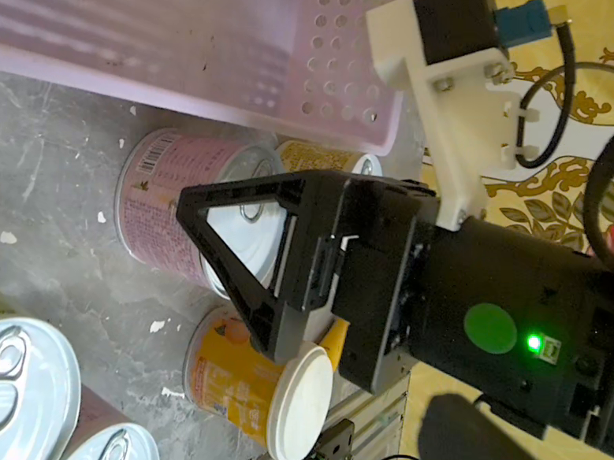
point (237, 210) rearward offset from point (389, 287):
69 millimetres
point (176, 313) range from camera:
343 millimetres
distance from camera to point (279, 446):
337 millimetres
